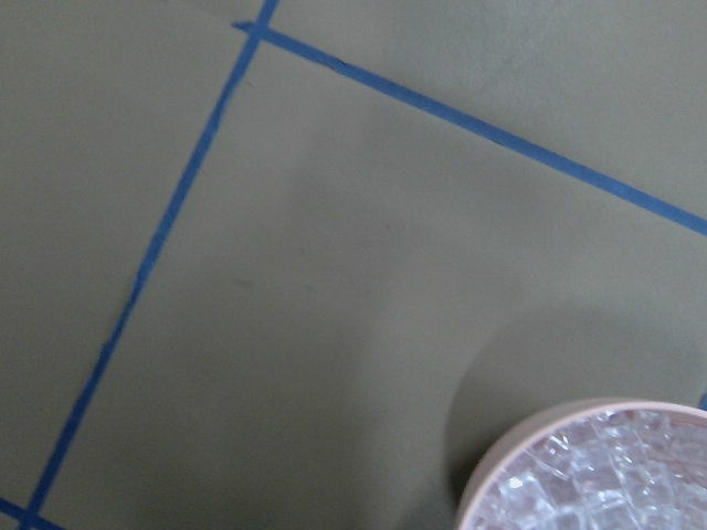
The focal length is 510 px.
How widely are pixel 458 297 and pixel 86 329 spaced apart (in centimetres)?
27.3

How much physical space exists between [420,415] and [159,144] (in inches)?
10.72

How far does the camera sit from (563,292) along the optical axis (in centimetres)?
36.1

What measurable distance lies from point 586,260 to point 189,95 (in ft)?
1.007

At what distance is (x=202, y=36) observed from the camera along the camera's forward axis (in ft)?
1.210

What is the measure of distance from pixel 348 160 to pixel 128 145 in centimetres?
16.1

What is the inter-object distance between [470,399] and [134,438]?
247mm

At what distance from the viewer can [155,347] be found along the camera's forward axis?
374 mm

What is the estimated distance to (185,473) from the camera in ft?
1.230

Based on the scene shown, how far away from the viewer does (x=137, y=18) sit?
0.371 meters

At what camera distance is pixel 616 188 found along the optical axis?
0.358 meters

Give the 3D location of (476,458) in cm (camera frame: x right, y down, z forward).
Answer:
(8.7, 14.0, 36.5)

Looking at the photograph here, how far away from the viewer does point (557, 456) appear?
30.8 centimetres

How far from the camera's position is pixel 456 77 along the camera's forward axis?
0.362m

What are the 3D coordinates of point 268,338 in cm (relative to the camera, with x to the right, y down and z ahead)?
(-6.2, 5.5, 37.1)

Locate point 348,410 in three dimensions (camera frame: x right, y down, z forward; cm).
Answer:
(-0.5, 10.6, 36.9)

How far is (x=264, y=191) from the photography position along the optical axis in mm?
369

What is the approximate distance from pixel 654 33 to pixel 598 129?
0.078m
